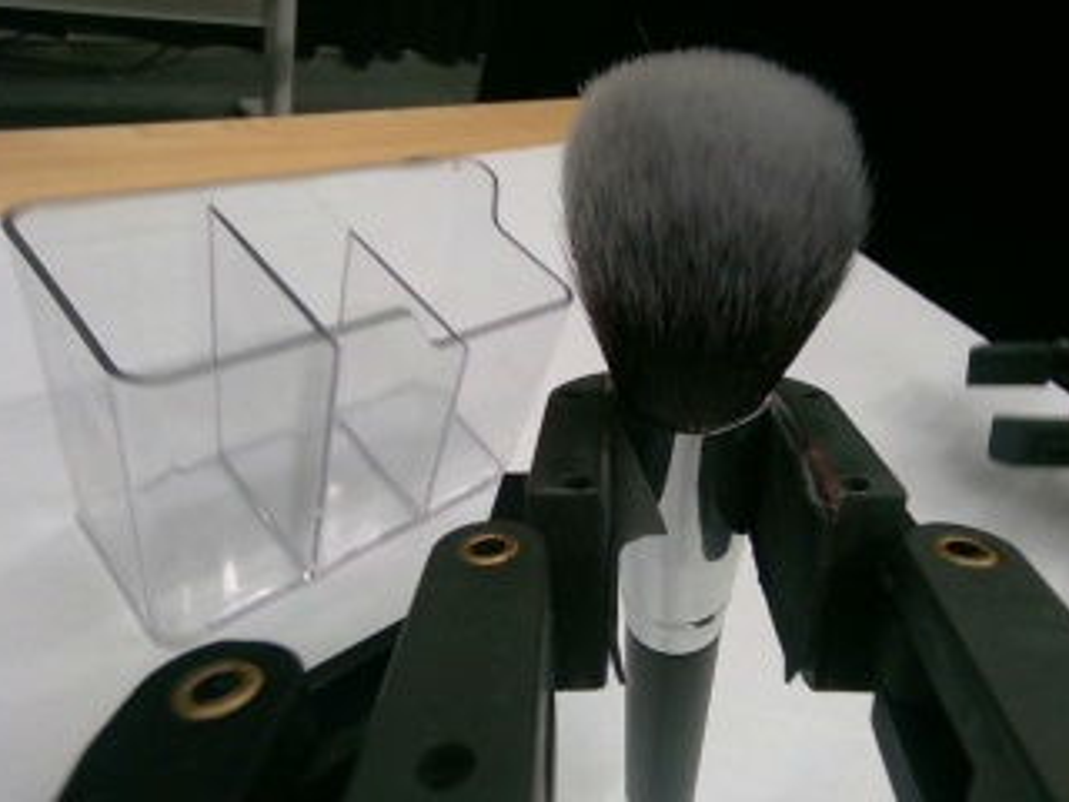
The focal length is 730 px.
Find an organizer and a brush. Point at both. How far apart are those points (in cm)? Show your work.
Organizer: pixel (298, 375), depth ≈ 15.9 cm
Brush: pixel (733, 312), depth ≈ 7.3 cm
Difference across the image ≈ 8.1 cm
Depth difference = 15.9 - 7.3 = 8.6 cm
Distance = √(difference across the image² + depth difference²) = √(8.1² + 8.6²) = 11.8 cm
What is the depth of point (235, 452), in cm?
16.3
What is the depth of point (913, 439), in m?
0.397
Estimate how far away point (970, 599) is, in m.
0.063
